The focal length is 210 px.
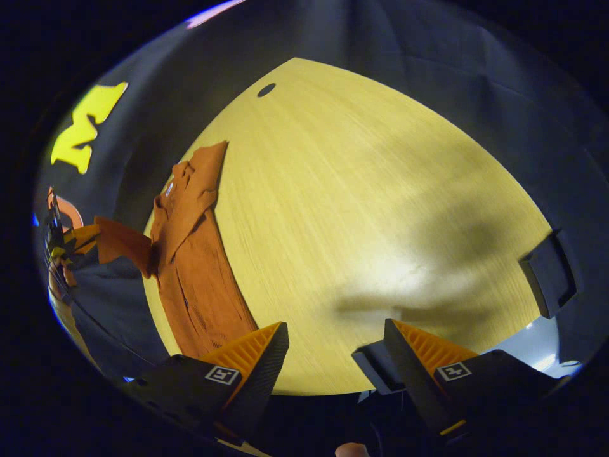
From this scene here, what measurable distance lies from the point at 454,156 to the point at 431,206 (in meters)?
0.067

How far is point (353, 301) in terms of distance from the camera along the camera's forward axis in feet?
0.603

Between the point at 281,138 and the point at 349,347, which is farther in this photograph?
the point at 281,138

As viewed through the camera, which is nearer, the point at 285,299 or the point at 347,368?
the point at 347,368

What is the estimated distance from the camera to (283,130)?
0.981ft

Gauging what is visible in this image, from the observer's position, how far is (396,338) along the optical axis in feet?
0.337

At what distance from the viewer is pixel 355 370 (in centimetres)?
16.5

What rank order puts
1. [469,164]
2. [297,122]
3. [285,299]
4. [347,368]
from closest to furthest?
1. [469,164]
2. [347,368]
3. [285,299]
4. [297,122]

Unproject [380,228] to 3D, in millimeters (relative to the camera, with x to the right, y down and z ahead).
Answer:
(72, -1, 182)

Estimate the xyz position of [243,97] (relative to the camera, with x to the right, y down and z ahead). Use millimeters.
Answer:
(-198, -430, 459)

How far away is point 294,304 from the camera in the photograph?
0.224 m

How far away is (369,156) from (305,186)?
87 mm

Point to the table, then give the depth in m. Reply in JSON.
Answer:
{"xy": [373, 209], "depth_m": 0.190}

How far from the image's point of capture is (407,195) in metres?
0.172

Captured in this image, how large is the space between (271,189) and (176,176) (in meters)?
0.444

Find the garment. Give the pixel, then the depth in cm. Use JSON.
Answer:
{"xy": [195, 266], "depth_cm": 35.7}

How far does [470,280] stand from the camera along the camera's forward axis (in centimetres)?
12.4

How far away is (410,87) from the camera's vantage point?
494 mm

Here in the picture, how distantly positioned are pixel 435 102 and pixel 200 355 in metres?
1.094
